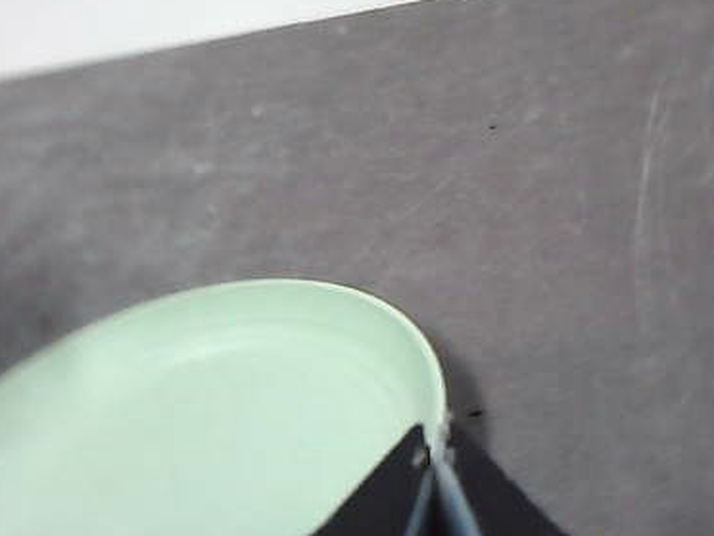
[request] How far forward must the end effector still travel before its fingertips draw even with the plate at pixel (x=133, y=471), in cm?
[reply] approx. 15.7 cm
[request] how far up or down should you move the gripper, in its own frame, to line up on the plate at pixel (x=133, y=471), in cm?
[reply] down by 11.0 cm
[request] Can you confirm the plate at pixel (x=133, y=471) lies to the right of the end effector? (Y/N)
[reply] N
